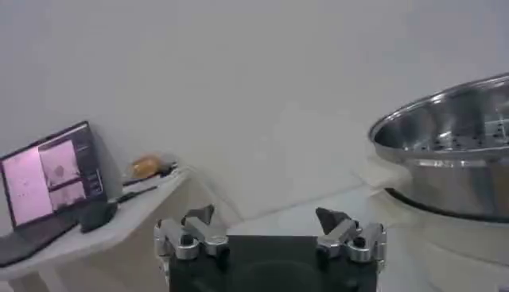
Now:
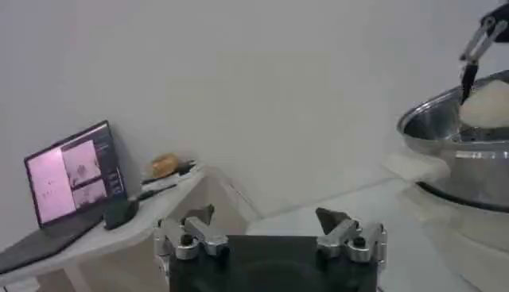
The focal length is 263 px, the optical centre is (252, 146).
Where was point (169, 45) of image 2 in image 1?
[151, 46]
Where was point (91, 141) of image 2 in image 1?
[70, 141]
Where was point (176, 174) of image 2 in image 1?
[158, 175]
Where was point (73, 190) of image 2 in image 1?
[50, 191]
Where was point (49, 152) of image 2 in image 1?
[26, 152]
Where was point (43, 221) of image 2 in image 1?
[17, 223]
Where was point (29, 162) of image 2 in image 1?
[4, 162]
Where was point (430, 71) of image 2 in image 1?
[406, 80]
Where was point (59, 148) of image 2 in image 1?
[36, 148]
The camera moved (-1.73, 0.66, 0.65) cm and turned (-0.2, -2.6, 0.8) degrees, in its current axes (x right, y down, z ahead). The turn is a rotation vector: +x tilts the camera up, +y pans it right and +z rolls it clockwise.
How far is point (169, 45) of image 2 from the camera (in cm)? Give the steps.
Same point in image 1: (151, 46)
Lens distortion: small
With the camera's turn undone = (151, 46) rotated by (0.2, 2.6, -0.8) degrees = (163, 48)
Shift in x = 163 - 169 = -6 px, too small to triangulate
Depth by eye ~ 72.8 cm
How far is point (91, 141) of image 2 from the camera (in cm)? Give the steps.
Same point in image 1: (70, 141)
Lens distortion: small
With the camera's turn undone = (70, 141) rotated by (0.2, 2.6, -0.8) degrees = (87, 143)
Shift in x = 87 - 91 = -4 px, too small to triangulate
Depth by eye ~ 83.8 cm
